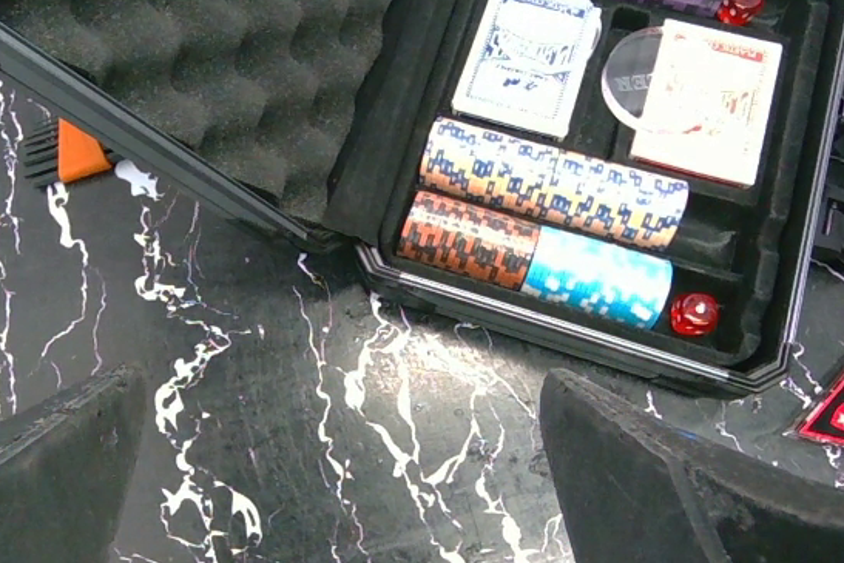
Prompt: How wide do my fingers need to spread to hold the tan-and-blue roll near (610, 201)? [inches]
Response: I'd say 1.5 in.

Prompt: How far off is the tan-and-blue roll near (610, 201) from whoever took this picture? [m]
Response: Maybe 0.341 m.

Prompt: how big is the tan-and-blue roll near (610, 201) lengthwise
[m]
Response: I'd say 0.134 m.

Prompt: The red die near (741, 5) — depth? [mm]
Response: Roughly 385 mm.

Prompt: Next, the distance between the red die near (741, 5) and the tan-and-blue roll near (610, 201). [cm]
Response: Around 16.1 cm, point to point.

